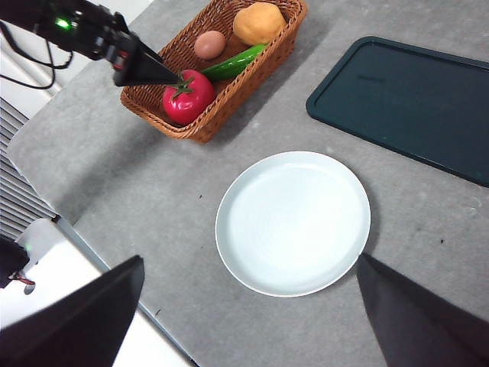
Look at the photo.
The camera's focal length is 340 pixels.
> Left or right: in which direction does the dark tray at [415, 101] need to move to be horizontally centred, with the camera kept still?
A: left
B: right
A
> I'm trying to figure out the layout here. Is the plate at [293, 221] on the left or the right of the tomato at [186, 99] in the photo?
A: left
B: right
B
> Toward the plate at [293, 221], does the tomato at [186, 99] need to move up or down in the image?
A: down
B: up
A
